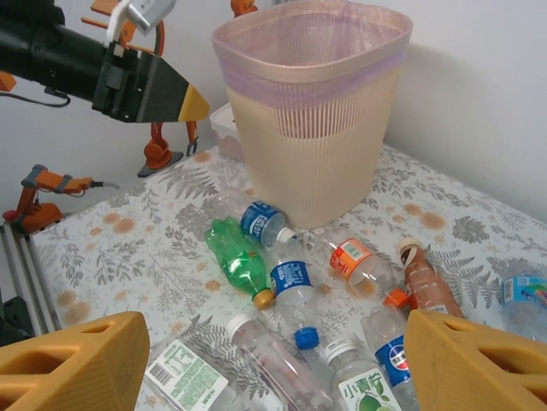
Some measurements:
> From the camera's perspective, should a hand pushing the orange label at (350, 253) sideways toward the gripper start on its left or right side?
right
> Would lifting the blue label at (390, 355) straight up in the picture leave it on the left side of the image?
no
> If the camera were rotated 180 degrees about its viewing axis, would the bottle at (428, 291) appear to the right of the gripper?
no
> If the two vertical halves of the frame changed places, would the blue label at (390, 355) be found to the right of the centre line?
no
